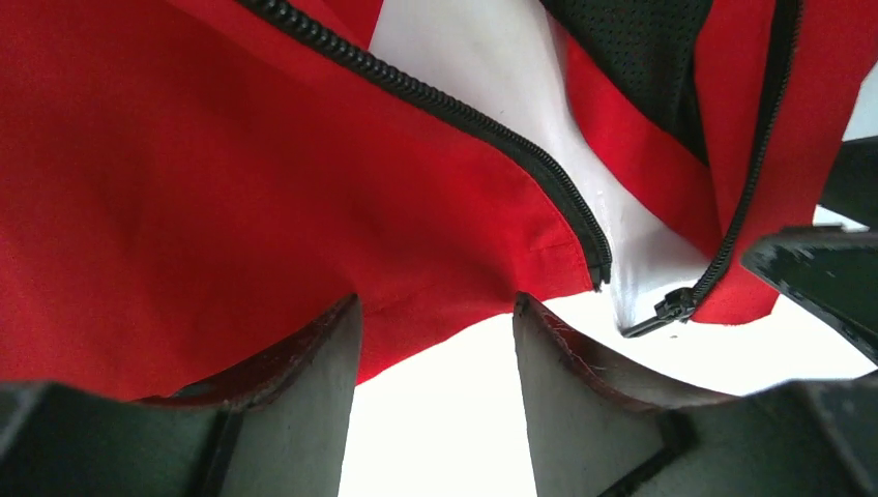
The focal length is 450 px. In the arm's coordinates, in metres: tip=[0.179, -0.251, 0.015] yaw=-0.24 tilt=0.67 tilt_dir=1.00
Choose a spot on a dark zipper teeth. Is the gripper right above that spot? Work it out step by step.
Dark zipper teeth: at (391, 82)
Spot straight below the gripper: (433, 298)
Gap right in the picture: about -0.013 m
Gap up in the picture: about 0.070 m
Picture right, in the arm's axes = (cos(yaw), sin(yaw)) = (cos(-0.24), sin(-0.24)) = (0.971, -0.238)
Picture up, in the arm's axes = (-sin(yaw), cos(yaw)) = (0.238, 0.971)
Move = gap right * picture right + gap up * picture up = -0.013 * (0.971, -0.238) + 0.070 * (0.238, 0.971) = (0.004, 0.071) m
Target = tip + move = (0.179, -0.251) + (0.004, 0.071) = (0.183, -0.180) m
Distance to move = sqrt(0.004^2 + 0.071^2) = 0.071 m
Lined up (within 0.02 m)? 0.071 >= 0.02, so no
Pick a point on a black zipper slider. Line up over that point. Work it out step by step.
Black zipper slider: at (675, 310)
Spot straight below the gripper: (433, 298)
Gap right in the picture: about 0.098 m
Gap up in the picture: about -0.012 m
Picture right, in the arm's axes = (cos(yaw), sin(yaw)) = (cos(-0.24), sin(-0.24)) = (0.971, -0.238)
Picture up, in the arm's axes = (-sin(yaw), cos(yaw)) = (0.238, 0.971)
Move = gap right * picture right + gap up * picture up = 0.098 * (0.971, -0.238) + (-0.012) * (0.238, 0.971) = (0.092, -0.035) m
Target = tip + move = (0.179, -0.251) + (0.092, -0.035) = (0.271, -0.286) m
Distance to move = sqrt(0.092^2 + (-0.035)^2) = 0.098 m
Already lined up (within 0.02 m)? 0.098 >= 0.02, so no
